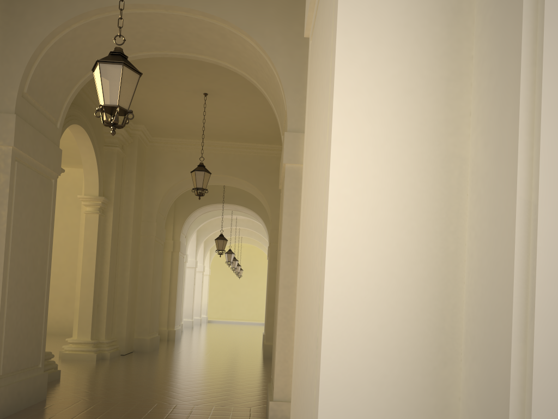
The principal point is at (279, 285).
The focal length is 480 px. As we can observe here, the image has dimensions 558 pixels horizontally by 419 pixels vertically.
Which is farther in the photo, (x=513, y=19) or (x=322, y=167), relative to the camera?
(x=322, y=167)

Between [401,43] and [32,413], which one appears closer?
[401,43]

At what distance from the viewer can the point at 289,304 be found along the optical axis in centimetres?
634

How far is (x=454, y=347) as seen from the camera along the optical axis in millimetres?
1855

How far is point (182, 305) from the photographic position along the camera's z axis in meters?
24.4

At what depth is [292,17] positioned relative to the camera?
6.48m

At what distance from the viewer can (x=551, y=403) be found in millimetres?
1459

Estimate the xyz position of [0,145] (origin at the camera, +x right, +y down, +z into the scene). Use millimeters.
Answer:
(-3645, -1829, 6253)

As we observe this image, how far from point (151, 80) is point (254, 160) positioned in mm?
4706

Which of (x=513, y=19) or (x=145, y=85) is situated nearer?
(x=513, y=19)

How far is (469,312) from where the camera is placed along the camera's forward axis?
181cm

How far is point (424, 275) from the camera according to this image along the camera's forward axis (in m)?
1.86

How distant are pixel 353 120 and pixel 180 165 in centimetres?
1378

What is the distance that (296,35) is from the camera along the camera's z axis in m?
6.47

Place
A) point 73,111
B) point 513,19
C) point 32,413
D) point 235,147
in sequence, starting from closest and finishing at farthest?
1. point 513,19
2. point 32,413
3. point 73,111
4. point 235,147

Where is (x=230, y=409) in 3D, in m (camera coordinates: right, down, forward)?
(-0.76, 1.95, 7.48)

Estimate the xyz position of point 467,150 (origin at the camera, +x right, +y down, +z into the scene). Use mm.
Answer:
(743, -532, 1884)

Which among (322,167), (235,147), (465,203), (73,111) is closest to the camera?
(465,203)

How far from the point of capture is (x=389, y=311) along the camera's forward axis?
185 cm

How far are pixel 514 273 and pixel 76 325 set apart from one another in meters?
13.0

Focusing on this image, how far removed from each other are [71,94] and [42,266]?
2.79 metres

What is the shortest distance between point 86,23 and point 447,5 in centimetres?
626

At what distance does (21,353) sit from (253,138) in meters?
9.70
